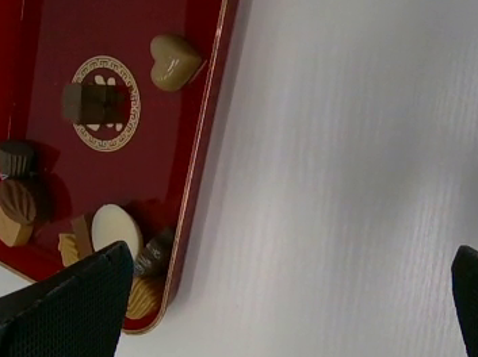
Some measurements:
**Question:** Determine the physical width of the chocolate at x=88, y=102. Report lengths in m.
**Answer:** Around 0.022 meters

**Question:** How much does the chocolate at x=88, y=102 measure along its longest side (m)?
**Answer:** Around 0.032 meters

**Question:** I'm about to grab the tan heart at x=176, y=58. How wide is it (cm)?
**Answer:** Around 2.7 centimeters

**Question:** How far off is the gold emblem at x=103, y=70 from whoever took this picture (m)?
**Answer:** Around 0.307 meters

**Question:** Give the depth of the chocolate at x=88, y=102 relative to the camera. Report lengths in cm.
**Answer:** Around 29.7 centimeters

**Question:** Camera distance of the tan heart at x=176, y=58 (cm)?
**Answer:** Around 27.3 centimeters

